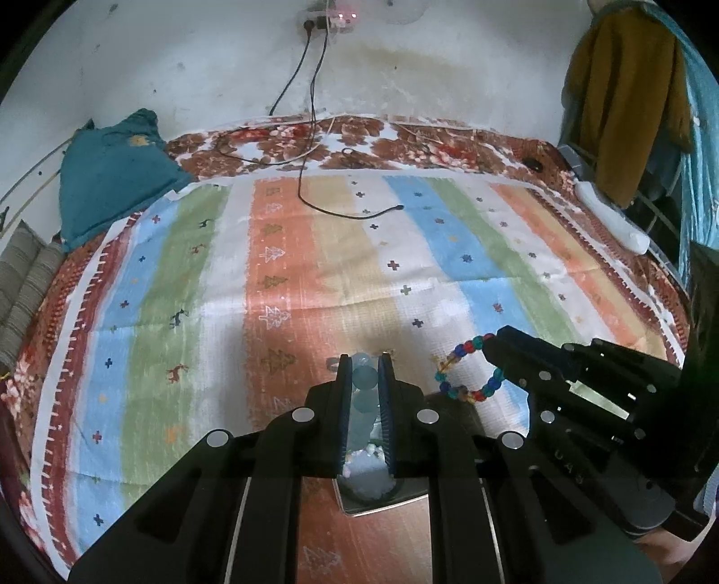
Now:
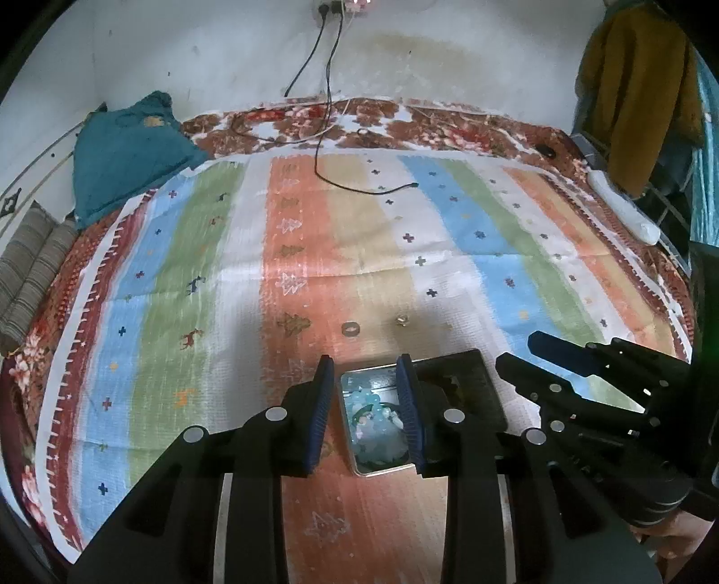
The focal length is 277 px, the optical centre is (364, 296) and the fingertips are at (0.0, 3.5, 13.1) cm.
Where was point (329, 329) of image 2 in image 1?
[314, 365]
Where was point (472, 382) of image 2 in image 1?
[458, 415]
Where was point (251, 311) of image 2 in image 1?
[235, 347]
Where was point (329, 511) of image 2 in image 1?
[320, 546]
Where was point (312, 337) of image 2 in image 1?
[297, 373]
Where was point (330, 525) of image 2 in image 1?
[322, 558]
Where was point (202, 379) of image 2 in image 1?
[190, 416]
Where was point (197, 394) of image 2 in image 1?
[185, 431]
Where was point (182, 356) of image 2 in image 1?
[168, 391]
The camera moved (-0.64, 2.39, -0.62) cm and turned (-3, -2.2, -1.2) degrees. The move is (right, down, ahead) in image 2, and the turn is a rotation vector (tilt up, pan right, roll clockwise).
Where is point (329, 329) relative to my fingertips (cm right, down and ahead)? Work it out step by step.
Match in image 1: (314, 365)
Lens distortion: too large to triangulate
Depth ≈ 32.4 cm
Right of the camera = (x − centre x) × depth ÷ focal length = (329 − 364) × 32.4 ÷ 277 = -4.1 cm
Down from the camera = (y − centre y) × depth ÷ focal length = (329 − 296) × 32.4 ÷ 277 = 3.9 cm
Offset = (right, down, depth) − fingertips = (-4.1, 3.9, 32.4) − (0.0, 3.5, 13.1) = (-4.1, 0.4, 19.3) cm
Between the fingers? no
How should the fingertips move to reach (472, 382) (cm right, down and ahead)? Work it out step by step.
Match in image 1: (458, 415)
Lens distortion: too large to triangulate
Depth ≈ 25.7 cm
Right of the camera ≈ 11.0 cm
Down from the camera ≈ 8.8 cm
Offset = (right, down, depth) − fingertips = (11.0, 8.8, 25.7) − (0.0, 3.5, 13.1) = (11.0, 5.3, 12.6) cm
Between the fingers? no
